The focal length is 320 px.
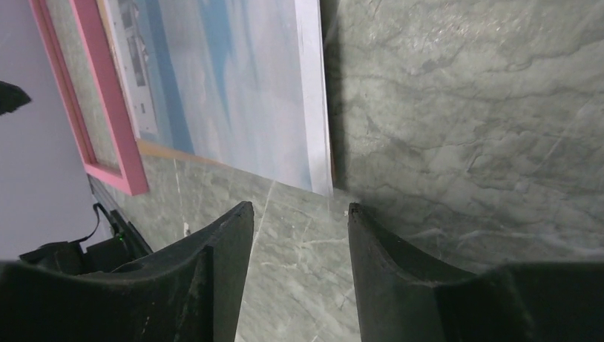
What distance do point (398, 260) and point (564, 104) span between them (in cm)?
6.1

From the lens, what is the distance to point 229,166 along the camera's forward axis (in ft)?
0.764

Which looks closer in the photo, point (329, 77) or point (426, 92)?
point (426, 92)

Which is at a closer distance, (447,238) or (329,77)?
(447,238)

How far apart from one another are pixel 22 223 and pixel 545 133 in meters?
0.919

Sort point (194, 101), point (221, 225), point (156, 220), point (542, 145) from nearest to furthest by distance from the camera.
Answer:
point (542, 145)
point (221, 225)
point (194, 101)
point (156, 220)

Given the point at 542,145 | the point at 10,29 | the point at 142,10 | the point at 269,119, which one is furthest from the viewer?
the point at 10,29

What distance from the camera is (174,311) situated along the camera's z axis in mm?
66

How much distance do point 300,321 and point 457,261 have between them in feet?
0.444

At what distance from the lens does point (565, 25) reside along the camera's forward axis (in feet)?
0.258

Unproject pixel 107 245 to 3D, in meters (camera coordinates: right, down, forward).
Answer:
(-0.323, 0.123, 0.543)

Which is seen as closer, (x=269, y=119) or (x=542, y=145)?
(x=542, y=145)

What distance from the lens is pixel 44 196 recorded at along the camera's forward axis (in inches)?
28.18

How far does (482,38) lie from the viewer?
9.3 centimetres

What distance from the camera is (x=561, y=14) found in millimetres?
78

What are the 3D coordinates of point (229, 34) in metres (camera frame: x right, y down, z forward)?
(-0.040, -0.076, 0.180)

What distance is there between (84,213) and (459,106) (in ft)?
2.957

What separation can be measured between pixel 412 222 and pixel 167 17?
218 millimetres

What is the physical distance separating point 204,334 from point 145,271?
2.5 centimetres

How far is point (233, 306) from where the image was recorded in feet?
0.370

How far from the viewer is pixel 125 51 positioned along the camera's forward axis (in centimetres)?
31.8

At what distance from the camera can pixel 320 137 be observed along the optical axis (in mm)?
146

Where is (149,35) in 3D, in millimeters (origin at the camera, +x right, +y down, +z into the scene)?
(-124, -110, 264)
